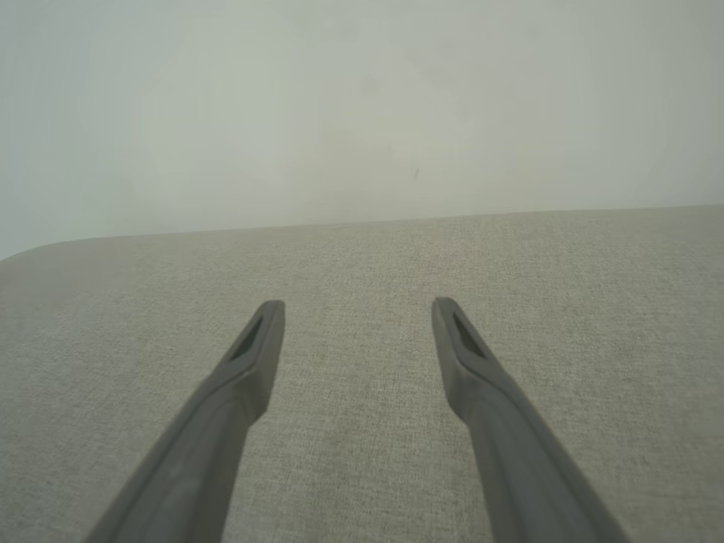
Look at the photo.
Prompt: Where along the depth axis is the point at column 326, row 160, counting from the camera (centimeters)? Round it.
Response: around 52cm

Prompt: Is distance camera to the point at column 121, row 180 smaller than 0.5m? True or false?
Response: false

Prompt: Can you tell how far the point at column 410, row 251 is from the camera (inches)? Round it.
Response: around 11in

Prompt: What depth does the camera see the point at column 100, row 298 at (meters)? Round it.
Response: around 0.31m

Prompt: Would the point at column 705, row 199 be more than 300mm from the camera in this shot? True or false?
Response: true

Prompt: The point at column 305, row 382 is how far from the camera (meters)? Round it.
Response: around 0.18m

